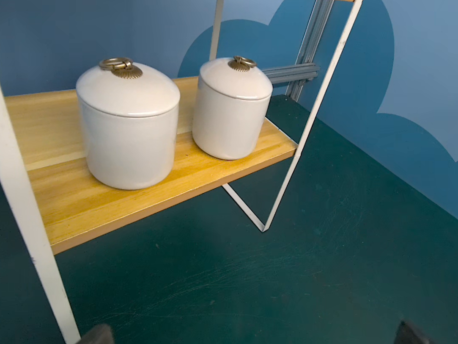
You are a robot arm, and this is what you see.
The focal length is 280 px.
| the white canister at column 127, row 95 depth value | 199 millimetres |
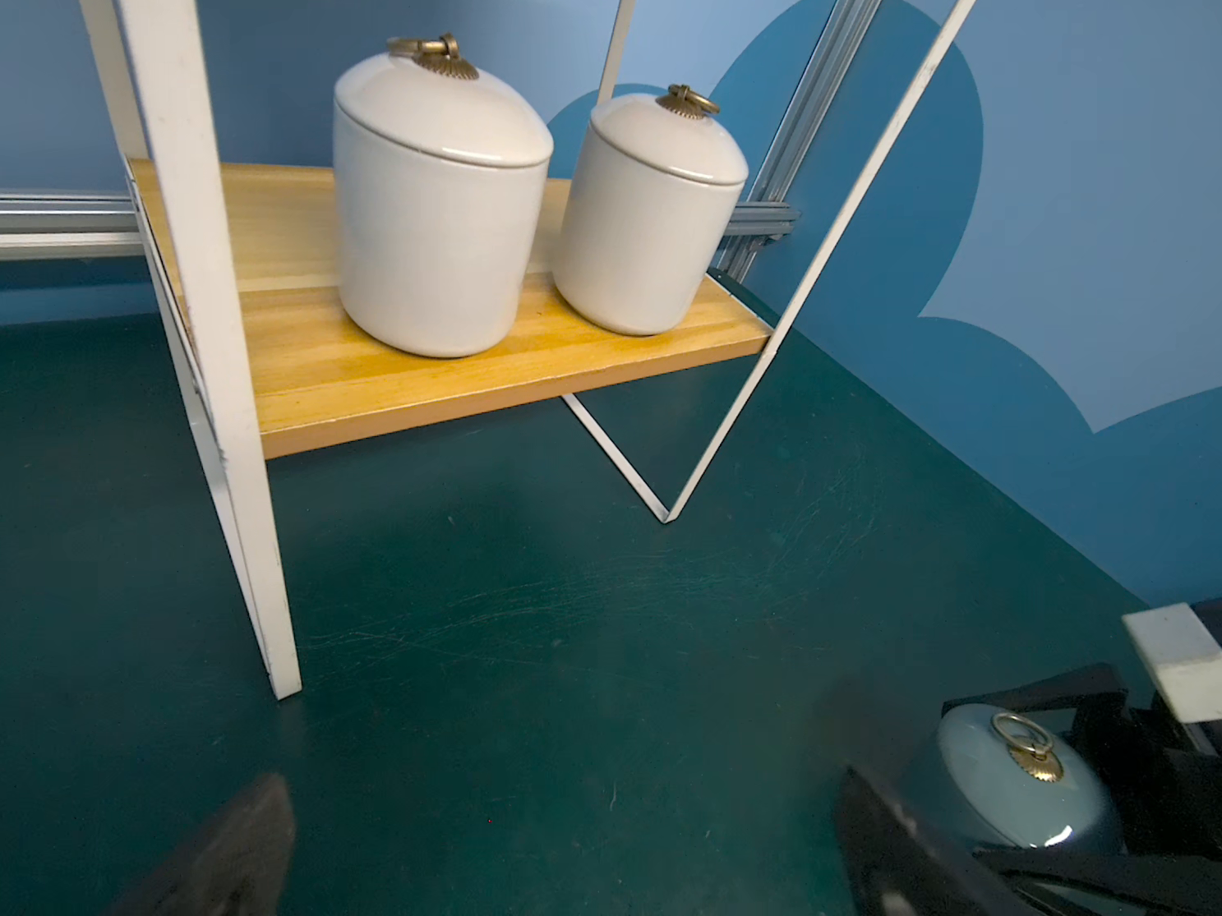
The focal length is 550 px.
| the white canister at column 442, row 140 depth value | 167 millimetres |
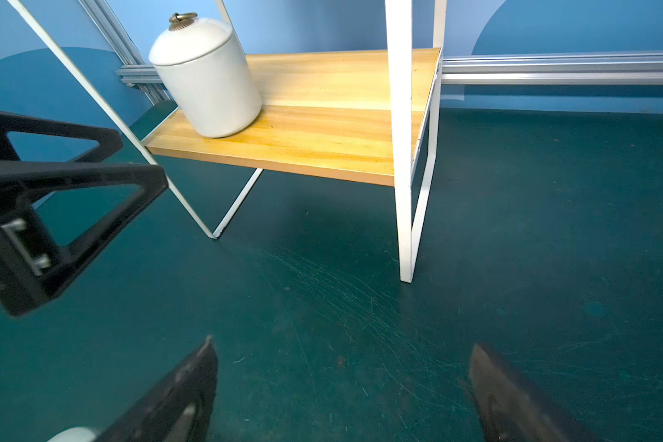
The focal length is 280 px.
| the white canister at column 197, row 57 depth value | 235 millimetres |
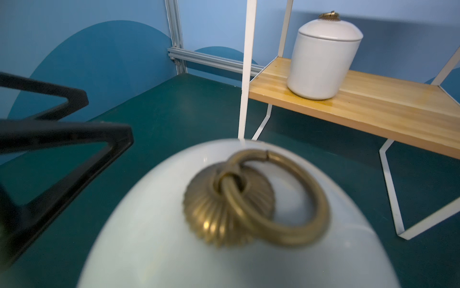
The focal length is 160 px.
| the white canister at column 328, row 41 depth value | 205 millimetres |
